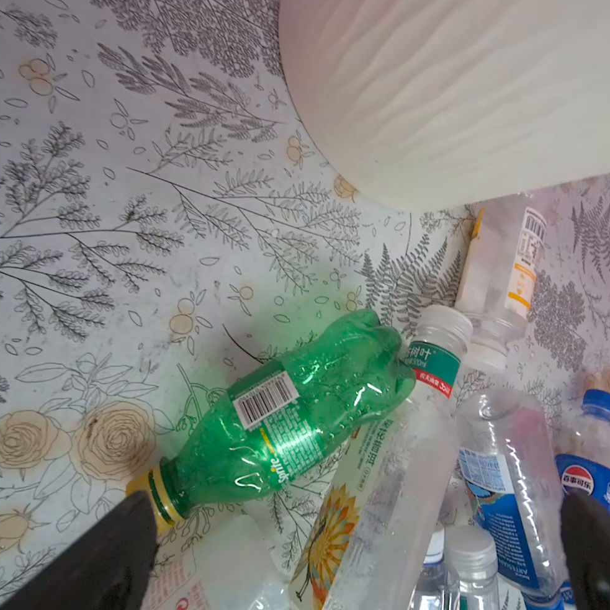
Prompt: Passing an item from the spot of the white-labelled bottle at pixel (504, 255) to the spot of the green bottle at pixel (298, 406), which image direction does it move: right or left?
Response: Left

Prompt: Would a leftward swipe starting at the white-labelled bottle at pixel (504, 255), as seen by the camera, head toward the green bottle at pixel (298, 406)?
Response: Yes

